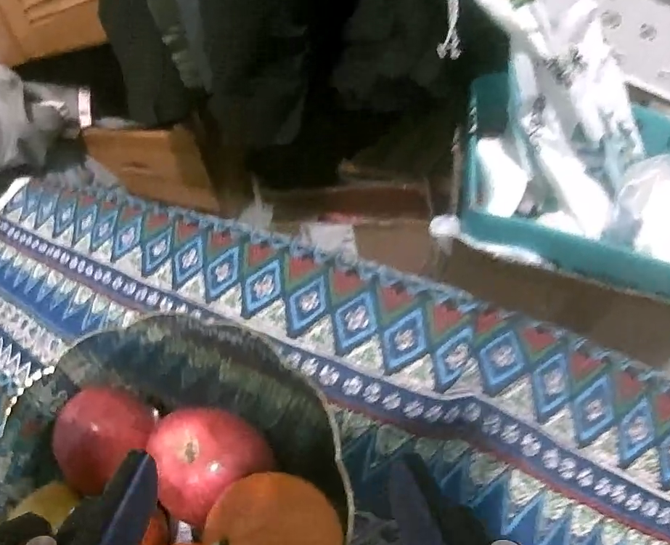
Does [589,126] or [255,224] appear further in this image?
[255,224]

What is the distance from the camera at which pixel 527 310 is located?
437mm

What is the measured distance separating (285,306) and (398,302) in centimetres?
7.7

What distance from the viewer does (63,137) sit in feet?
2.615

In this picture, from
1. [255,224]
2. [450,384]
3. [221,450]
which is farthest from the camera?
[255,224]

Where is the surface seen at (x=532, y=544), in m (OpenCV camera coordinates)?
(0.111, 0.136, 0.189)

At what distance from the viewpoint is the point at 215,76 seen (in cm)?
45.5

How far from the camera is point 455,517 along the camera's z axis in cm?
7.9

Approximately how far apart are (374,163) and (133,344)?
0.577 metres

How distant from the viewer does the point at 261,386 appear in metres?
0.277

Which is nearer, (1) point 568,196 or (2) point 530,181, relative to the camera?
(1) point 568,196

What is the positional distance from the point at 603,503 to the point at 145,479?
0.247 metres

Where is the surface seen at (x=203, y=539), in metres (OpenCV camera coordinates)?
(-0.053, 0.111, 0.158)

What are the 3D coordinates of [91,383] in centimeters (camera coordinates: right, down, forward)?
(-17.6, 7.7, 28.4)

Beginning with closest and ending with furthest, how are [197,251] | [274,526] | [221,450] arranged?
[274,526] < [221,450] < [197,251]

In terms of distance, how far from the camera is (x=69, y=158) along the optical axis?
80.8cm

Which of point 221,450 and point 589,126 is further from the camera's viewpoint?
point 589,126

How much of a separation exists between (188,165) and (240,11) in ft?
1.450

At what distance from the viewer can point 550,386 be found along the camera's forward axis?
23.6cm

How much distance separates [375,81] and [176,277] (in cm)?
34.0

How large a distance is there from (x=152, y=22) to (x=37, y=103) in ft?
1.368

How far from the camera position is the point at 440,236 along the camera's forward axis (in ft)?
1.399

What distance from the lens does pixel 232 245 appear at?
0.338 meters
